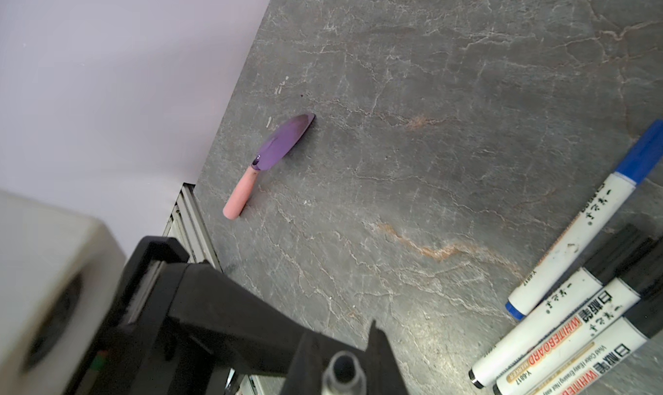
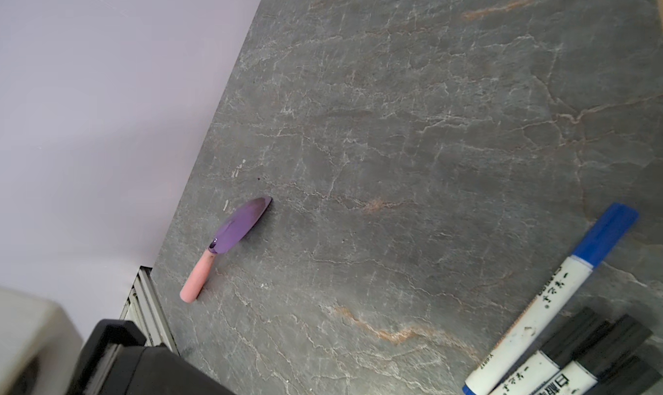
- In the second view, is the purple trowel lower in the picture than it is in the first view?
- Yes.
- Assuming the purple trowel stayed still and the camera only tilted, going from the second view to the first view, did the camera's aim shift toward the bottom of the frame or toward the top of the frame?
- Toward the bottom of the frame.
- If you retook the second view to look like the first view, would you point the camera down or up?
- Down.
